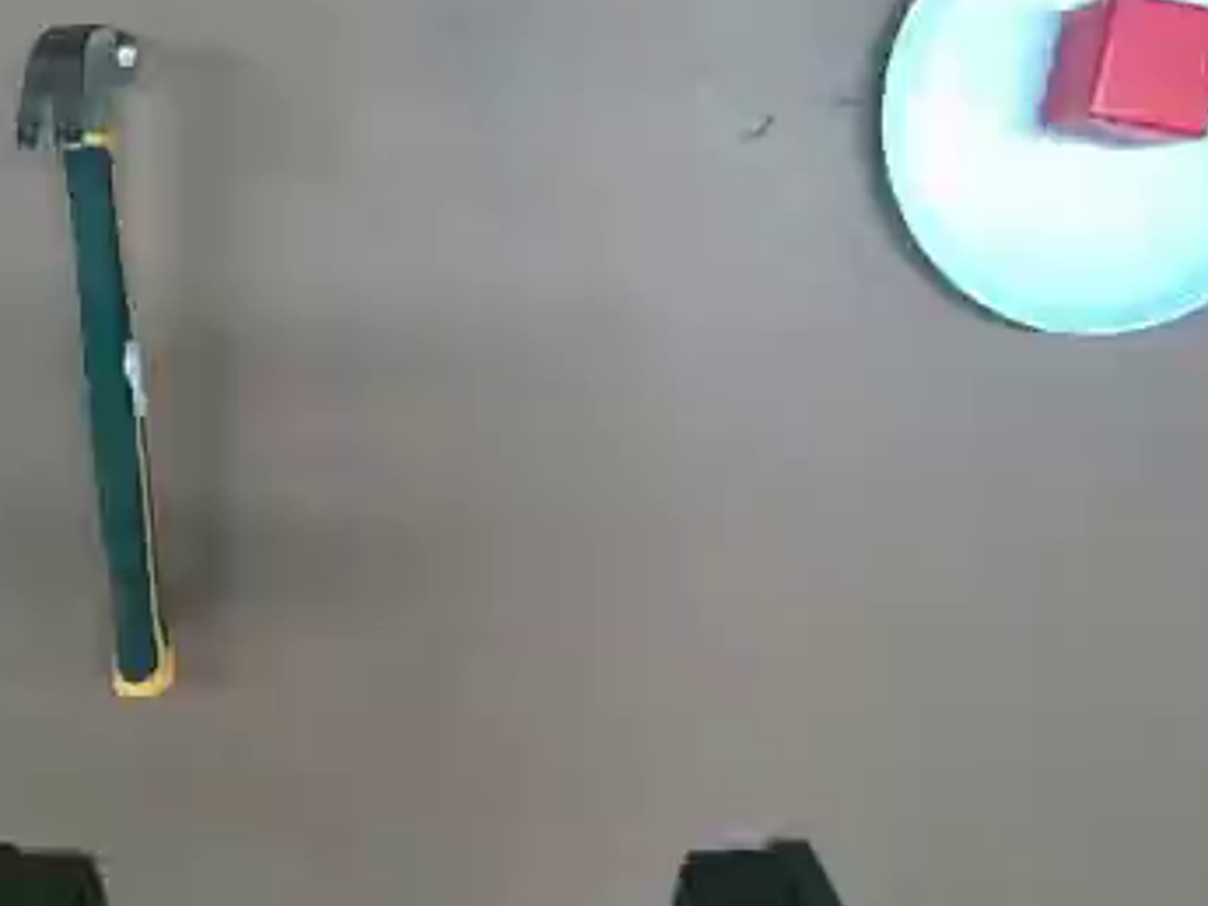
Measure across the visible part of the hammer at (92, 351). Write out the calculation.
True size: about 22.1 cm
Edge pixels: (75, 25), (105, 570)
Size in the image = sqrt((105 - 75)^2 + (570 - 25)^2) = 546 px
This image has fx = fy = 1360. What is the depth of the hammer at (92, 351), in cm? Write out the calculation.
Depth = focal length * true size / size in the image = 1360 * 22.1 / 546 = 55.0 cm
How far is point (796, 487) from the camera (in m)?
0.60
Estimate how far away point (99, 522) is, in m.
0.60
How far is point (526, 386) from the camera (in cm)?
59.0
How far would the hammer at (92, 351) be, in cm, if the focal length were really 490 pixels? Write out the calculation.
Depth = focal length * true size / size in the image = 490 * 22.1 / 546 = 19.8 cm
